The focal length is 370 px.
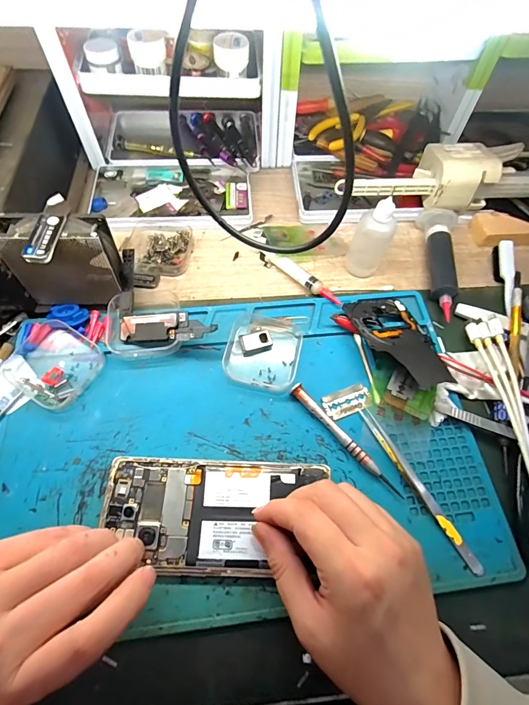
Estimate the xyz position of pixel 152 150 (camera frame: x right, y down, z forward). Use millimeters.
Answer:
(-136, -245, 447)

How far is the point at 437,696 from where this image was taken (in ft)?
0.62

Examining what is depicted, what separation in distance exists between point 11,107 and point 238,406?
0.35m

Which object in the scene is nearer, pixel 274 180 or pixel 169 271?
pixel 169 271

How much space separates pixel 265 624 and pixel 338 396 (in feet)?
0.56

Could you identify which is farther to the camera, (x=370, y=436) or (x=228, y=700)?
(x=370, y=436)

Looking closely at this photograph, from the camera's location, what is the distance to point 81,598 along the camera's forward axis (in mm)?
188

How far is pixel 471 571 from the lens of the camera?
0.837 ft

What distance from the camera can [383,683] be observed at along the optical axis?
18.5cm

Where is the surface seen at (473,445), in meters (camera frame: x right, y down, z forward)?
(0.170, 0.076, 0.299)

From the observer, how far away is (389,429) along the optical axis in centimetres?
30.5

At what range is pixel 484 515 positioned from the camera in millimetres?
275

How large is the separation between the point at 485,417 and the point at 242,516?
0.22 metres

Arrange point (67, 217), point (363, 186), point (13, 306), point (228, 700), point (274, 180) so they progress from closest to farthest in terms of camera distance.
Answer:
point (228, 700)
point (67, 217)
point (13, 306)
point (363, 186)
point (274, 180)

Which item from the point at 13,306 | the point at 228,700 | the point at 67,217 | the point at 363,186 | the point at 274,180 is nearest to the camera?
the point at 228,700

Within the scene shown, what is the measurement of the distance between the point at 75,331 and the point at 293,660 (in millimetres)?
295

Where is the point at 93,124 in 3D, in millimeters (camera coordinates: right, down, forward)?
(-194, -259, 418)

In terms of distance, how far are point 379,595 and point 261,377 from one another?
0.586 feet

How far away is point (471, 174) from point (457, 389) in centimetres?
21.9

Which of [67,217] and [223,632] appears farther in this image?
[67,217]

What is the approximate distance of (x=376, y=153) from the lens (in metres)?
0.44

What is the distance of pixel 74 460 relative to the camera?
284 millimetres

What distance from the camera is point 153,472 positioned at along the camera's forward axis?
0.28 m
